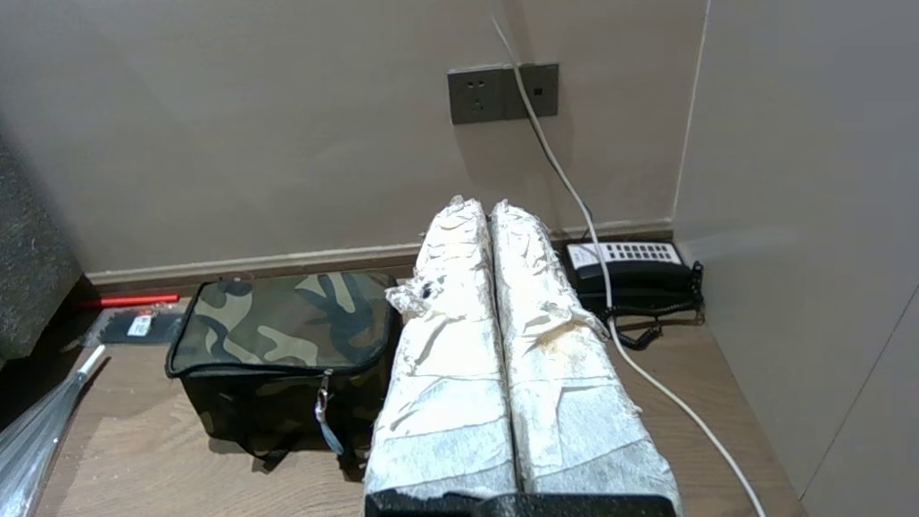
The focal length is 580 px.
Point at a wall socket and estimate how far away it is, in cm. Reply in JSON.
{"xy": [484, 99], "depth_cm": 92.5}
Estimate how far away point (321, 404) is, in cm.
77.0
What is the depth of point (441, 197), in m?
1.040
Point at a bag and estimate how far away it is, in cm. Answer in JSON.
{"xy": [282, 349], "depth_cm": 79.7}
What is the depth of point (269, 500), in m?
0.811
